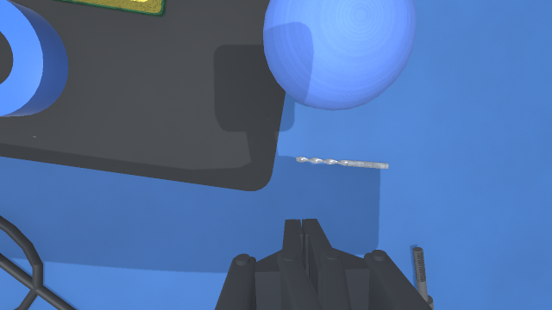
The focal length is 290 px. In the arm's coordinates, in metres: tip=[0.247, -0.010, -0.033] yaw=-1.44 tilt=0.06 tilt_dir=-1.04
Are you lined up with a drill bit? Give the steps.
Drill bit: pixel (345, 163)
Spot straight below the gripper: (290, 204)
Gap right in the picture ≈ 0.034 m
Gap up in the picture ≈ 0.025 m
Picture right, in the arm's axes = (cos(yaw), sin(yaw)) = (cos(-1.44), sin(-1.44)) = (0.130, -0.991)
Picture up, in the arm's axes = (-sin(yaw), cos(yaw)) = (0.991, 0.130)
Move = gap right × picture right + gap up × picture up = 0.034 × (0.130, -0.991) + 0.025 × (0.991, 0.130) = (0.029, -0.030) m
Target = tip + move = (0.247, -0.010) + (0.029, -0.030) = (0.276, -0.040) m
Length of the move = √(0.029² + (-0.030)²) = 0.042 m
Lined up (within 0.02 m)? 0.042 ≥ 0.02, so no
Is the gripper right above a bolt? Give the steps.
Bolt: pixel (421, 275)
Spot straight below the gripper: (290, 204)
Gap right in the picture ≈ 0.081 m
Gap up in the picture ≈ -0.049 m
Picture right, in the arm's axes = (cos(yaw), sin(yaw)) = (cos(-1.44), sin(-1.44)) = (0.130, -0.991)
Picture up, in the arm's axes = (-sin(yaw), cos(yaw)) = (0.991, 0.130)
Move = gap right × picture right + gap up × picture up = 0.081 × (0.130, -0.991) + (-0.049) × (0.991, 0.130) = (-0.038, -0.087) m
Target = tip + move = (0.247, -0.010) + (-0.038, -0.087) = (0.209, -0.097) m
Length of the move = √((-0.038)² + (-0.087)²) = 0.095 m
Lined up (within 0.02 m)? 0.095 ≥ 0.02, so no
